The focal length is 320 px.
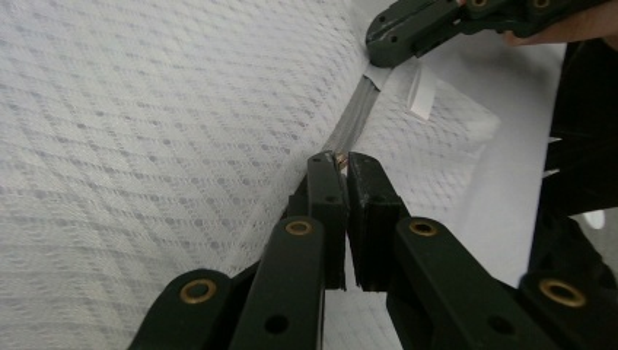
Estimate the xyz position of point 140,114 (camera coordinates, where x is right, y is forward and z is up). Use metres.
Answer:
(-0.058, 0.107, 0.021)

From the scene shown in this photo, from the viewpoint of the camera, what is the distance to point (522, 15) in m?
0.129

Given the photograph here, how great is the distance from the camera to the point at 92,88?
0.337 ft

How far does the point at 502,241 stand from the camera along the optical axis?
0.179 m

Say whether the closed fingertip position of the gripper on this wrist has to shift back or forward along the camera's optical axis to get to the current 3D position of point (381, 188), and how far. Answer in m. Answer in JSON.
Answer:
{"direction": "back", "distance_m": 0.027}

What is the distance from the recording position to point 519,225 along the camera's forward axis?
18.9 centimetres

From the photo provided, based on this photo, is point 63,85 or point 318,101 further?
point 318,101

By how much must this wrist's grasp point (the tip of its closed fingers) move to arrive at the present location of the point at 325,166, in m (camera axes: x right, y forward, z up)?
(-0.005, -0.011, 0.005)

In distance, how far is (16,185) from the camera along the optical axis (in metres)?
0.088

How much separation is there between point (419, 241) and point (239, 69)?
0.321 feet

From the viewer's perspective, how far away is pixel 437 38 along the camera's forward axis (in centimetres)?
14.5

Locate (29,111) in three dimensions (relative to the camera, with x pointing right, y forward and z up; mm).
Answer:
(-83, 94, 19)

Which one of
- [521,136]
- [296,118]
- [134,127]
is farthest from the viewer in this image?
[521,136]

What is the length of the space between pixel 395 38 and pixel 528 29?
54 mm

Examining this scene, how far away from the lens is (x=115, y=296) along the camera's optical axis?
3.66 inches

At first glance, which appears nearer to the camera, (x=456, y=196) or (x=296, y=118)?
(x=296, y=118)

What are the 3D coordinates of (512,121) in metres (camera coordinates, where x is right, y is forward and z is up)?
(0.135, 0.209, 0.036)

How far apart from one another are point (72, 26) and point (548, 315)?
0.149 meters

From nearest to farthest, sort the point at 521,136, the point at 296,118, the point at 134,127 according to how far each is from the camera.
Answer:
the point at 134,127, the point at 296,118, the point at 521,136

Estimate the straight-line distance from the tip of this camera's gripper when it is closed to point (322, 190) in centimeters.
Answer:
2.6

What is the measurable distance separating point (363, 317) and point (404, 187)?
5.7cm

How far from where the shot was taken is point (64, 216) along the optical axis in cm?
9.2

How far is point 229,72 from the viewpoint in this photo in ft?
0.413

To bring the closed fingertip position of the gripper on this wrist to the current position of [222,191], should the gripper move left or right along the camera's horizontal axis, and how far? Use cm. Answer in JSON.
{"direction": "left", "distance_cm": 4.1}

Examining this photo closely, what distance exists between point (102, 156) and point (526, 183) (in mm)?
229

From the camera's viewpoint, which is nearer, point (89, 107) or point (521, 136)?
point (89, 107)

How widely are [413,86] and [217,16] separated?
0.321ft
